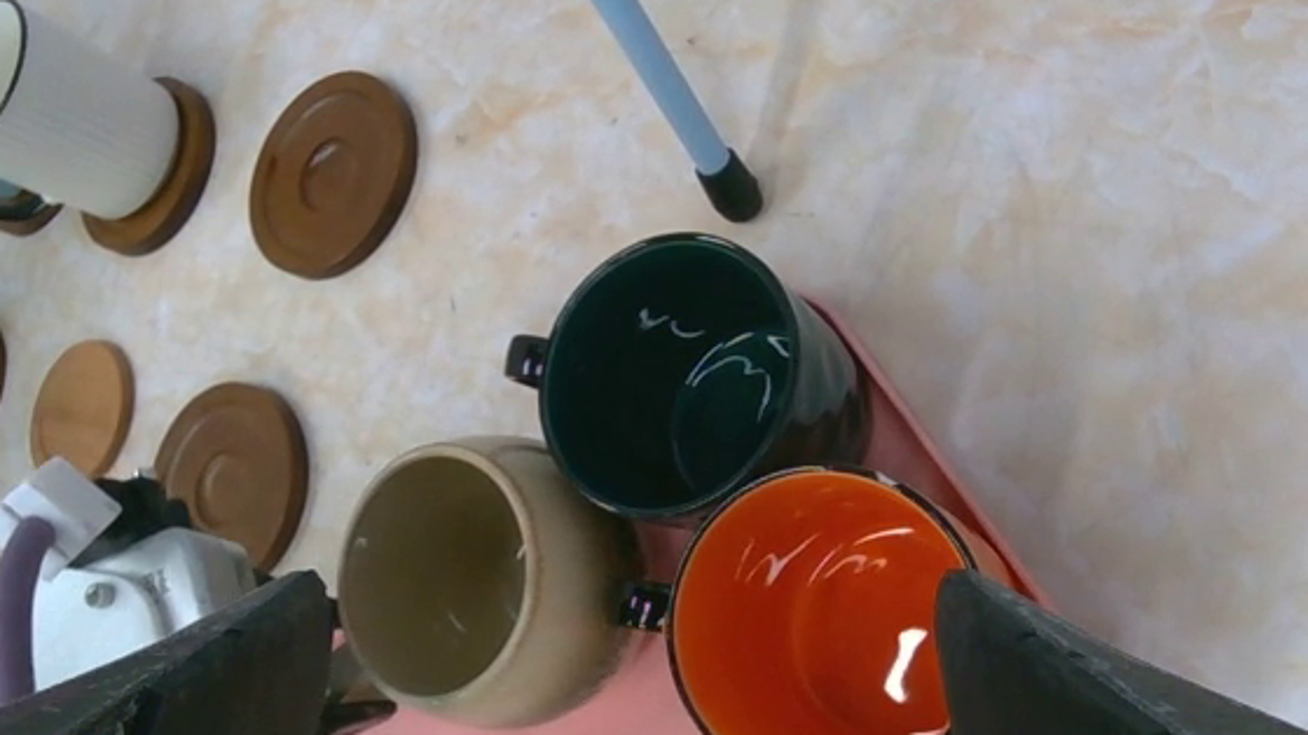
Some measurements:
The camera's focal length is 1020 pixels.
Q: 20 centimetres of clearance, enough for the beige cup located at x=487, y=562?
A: yes
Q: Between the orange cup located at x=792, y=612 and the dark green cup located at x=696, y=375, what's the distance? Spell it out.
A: ten centimetres
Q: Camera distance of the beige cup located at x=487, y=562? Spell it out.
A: thirty-eight centimetres
